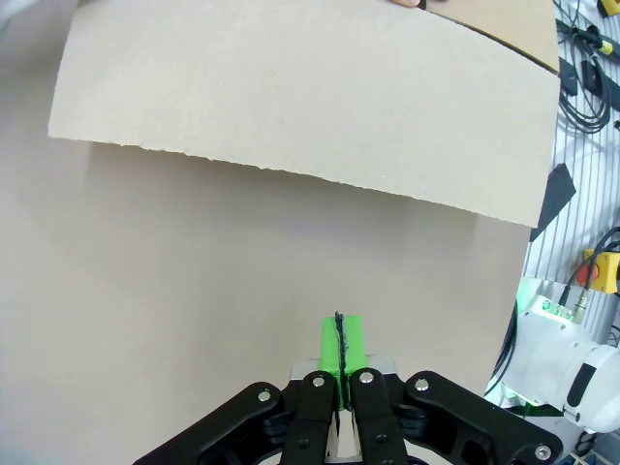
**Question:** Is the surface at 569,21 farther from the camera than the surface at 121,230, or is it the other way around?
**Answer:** The surface at 569,21 is the farther one.

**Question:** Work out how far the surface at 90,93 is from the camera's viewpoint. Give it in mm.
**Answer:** Its depth is about 169mm.

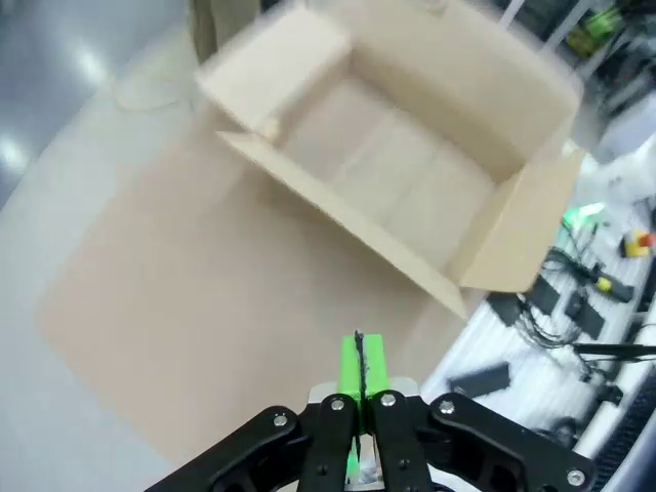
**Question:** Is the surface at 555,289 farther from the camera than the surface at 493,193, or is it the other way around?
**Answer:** The surface at 555,289 is the farther one.

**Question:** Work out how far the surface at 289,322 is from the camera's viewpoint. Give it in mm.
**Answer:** Its depth is about 554mm.

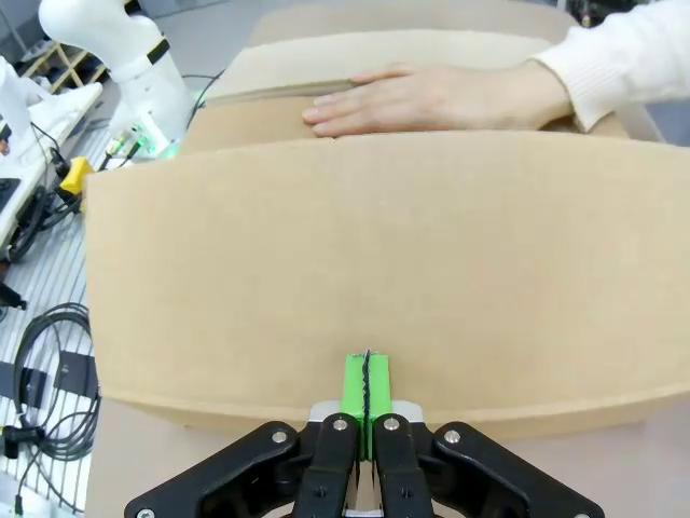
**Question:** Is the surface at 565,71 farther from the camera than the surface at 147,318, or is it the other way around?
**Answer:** The surface at 565,71 is the farther one.

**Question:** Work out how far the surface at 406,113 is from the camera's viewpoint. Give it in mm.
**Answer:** Its depth is about 250mm.

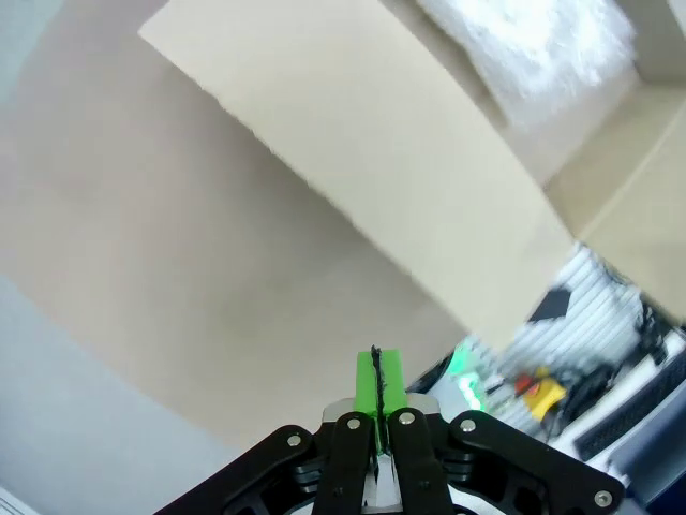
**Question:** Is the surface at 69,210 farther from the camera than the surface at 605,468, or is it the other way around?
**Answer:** The surface at 605,468 is the farther one.

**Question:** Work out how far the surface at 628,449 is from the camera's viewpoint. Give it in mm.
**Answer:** Its depth is about 751mm.

